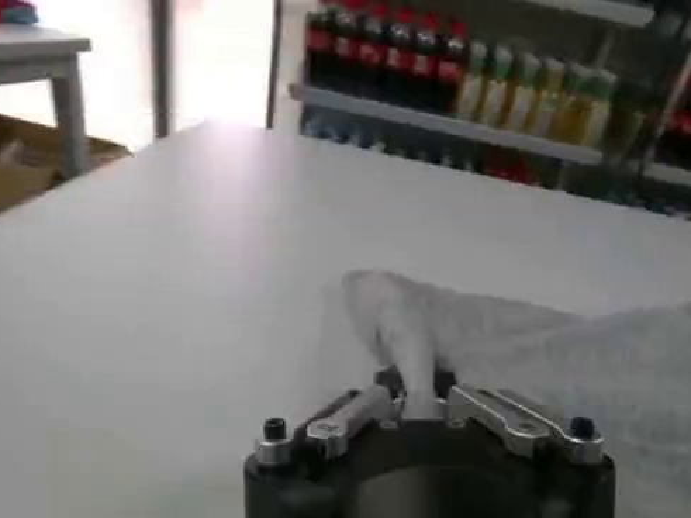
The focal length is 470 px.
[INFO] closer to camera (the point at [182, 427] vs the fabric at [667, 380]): The point at [182, 427]
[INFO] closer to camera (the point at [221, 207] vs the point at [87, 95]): The point at [221, 207]
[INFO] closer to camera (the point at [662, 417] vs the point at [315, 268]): The point at [662, 417]
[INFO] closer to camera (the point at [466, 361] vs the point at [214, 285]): The point at [466, 361]
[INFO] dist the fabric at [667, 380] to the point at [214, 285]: 25 cm
